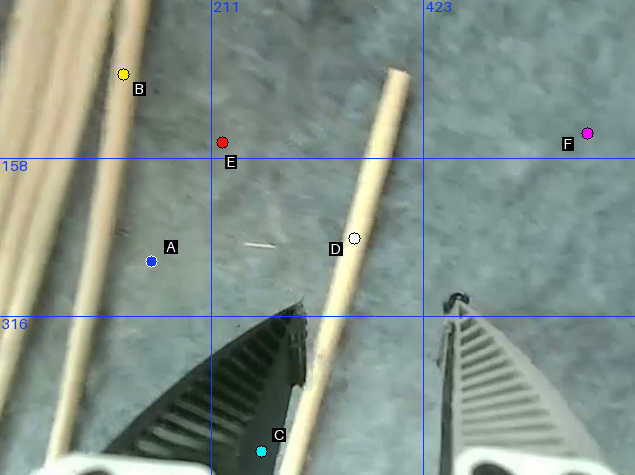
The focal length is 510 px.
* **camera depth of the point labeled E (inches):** 5.4
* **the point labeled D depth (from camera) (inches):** 5.5
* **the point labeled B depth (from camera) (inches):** 5.3
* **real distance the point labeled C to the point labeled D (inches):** 2.5
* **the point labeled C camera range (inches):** 3.7
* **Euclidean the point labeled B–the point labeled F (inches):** 4.6
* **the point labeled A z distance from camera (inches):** 6.0
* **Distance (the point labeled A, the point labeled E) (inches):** 1.7
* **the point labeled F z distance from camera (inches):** 4.8
